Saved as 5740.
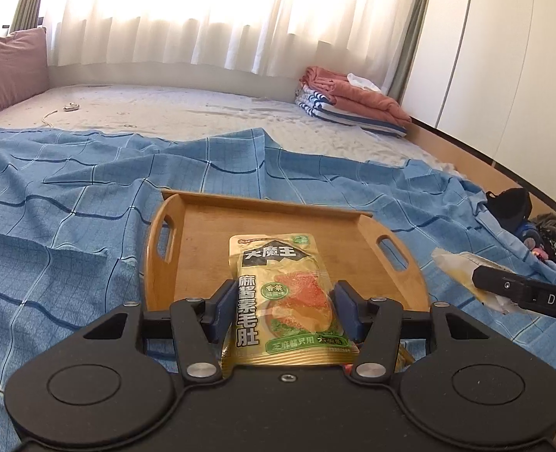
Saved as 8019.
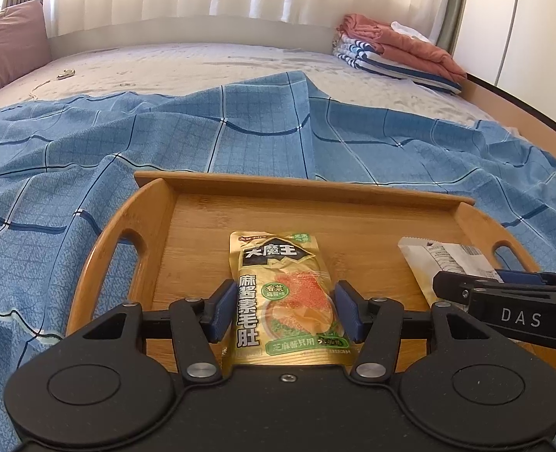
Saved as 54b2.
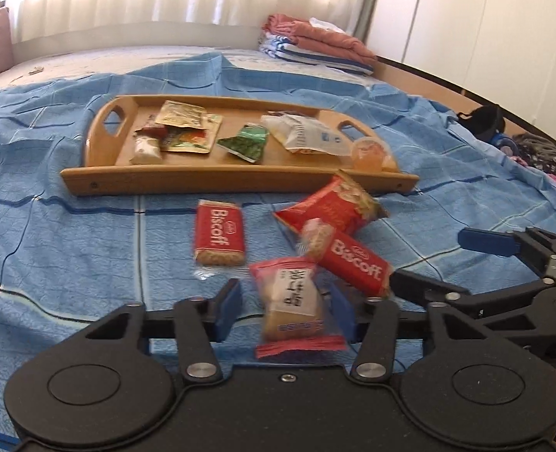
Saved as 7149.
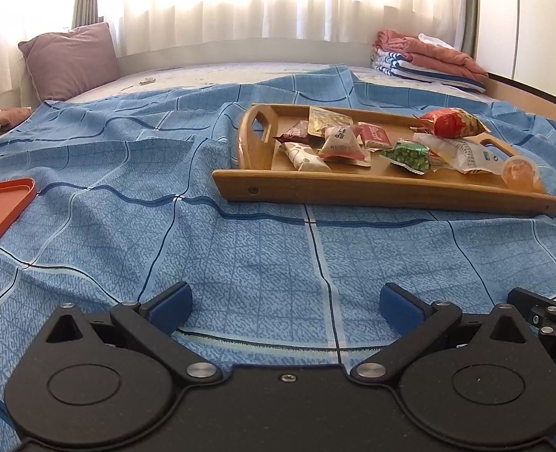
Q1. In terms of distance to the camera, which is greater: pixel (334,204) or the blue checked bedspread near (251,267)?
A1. pixel (334,204)

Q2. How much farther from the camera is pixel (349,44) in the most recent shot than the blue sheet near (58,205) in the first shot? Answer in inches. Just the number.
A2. 41.4

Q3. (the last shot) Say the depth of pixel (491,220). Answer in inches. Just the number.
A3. 7.8

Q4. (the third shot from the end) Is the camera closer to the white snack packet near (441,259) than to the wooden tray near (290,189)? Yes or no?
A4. Yes.

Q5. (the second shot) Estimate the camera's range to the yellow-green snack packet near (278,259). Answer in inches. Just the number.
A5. 6.7

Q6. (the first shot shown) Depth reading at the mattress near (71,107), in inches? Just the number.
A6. 32.1

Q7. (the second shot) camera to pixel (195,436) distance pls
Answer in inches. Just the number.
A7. 1.6

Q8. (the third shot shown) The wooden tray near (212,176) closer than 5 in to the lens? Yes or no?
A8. No.

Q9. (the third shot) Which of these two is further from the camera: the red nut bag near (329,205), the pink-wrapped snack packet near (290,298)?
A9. red nut bag

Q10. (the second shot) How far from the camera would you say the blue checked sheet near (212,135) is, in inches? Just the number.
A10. 13.6

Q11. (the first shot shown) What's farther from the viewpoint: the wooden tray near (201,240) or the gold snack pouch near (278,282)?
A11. wooden tray

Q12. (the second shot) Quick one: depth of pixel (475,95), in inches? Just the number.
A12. 40.4

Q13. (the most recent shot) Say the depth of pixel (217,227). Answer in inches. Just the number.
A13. 7.8

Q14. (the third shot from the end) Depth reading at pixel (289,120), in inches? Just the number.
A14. 15.3

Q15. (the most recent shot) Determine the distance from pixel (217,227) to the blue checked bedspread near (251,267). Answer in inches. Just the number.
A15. 1.8

